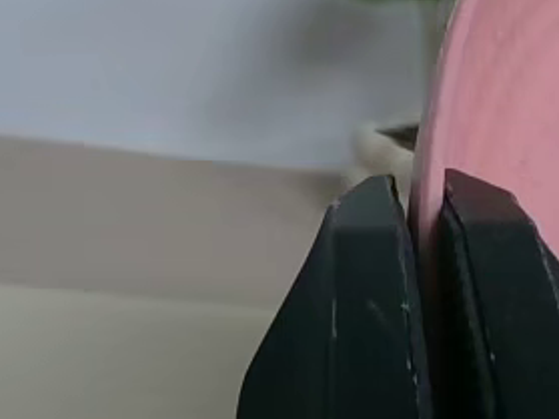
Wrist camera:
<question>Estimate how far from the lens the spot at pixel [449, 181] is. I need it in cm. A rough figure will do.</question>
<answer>About 9 centimetres.</answer>
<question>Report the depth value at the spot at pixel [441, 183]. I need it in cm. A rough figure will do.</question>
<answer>About 9 centimetres.</answer>
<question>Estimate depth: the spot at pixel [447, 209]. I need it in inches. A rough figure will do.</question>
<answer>About 3 inches.</answer>
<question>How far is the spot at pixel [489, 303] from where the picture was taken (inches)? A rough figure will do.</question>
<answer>About 3 inches.</answer>
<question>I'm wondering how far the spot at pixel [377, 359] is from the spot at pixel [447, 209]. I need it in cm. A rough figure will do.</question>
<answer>About 2 centimetres.</answer>
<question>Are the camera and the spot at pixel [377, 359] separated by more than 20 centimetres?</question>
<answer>Nope.</answer>
